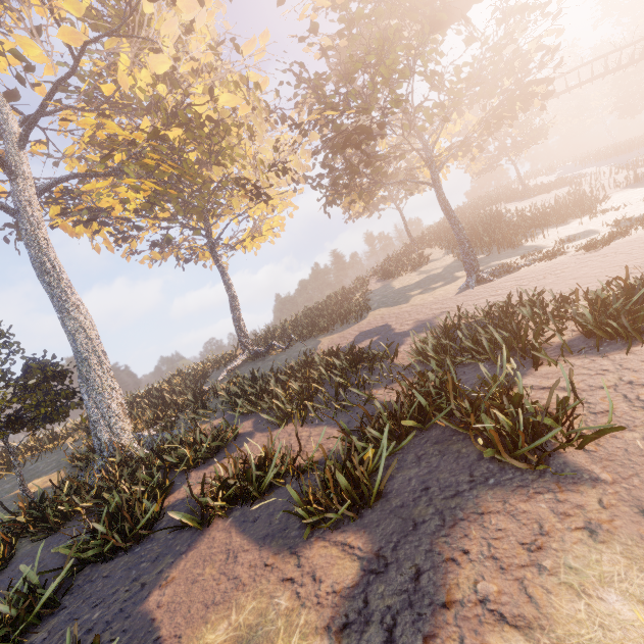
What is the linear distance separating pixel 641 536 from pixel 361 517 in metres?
3.42

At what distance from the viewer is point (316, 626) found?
12.7 ft

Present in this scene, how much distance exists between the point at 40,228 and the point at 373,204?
92.2ft

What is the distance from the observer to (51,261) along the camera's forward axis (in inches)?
516

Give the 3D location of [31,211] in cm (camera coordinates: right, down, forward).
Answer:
(-1167, -442, 1314)

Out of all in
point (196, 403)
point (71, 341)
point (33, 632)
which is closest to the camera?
point (33, 632)

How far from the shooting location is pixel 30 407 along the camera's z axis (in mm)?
11746

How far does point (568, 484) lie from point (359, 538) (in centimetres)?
303

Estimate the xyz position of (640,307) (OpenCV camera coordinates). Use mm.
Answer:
(7424, -331, 7602)

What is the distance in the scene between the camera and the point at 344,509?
5.17 meters

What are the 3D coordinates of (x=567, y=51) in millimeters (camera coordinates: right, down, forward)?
(41239, -45322, 54767)

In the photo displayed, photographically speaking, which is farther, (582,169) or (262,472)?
(582,169)

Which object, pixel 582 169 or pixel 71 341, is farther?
pixel 582 169

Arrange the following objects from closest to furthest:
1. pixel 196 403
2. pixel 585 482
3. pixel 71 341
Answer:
pixel 585 482
pixel 71 341
pixel 196 403

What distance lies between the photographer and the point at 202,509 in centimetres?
677

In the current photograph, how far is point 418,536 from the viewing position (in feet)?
14.8

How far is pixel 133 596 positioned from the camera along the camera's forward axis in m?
5.53

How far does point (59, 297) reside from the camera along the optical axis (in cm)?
1293

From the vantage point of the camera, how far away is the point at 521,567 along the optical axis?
3677 mm

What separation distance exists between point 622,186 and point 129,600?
37620mm

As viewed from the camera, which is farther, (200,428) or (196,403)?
(196,403)

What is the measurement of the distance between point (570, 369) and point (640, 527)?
2.70m

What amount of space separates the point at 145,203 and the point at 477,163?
34.6m
